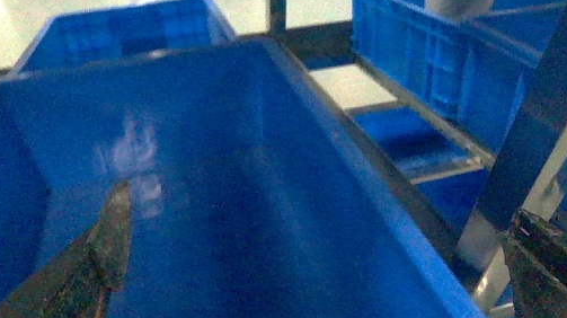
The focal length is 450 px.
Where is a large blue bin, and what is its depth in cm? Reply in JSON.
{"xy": [281, 273], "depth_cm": 48.7}
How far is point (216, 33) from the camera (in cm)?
83.9
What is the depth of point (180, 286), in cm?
48.3
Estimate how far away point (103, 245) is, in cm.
8.6
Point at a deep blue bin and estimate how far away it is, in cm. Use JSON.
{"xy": [73, 41], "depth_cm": 92.9}
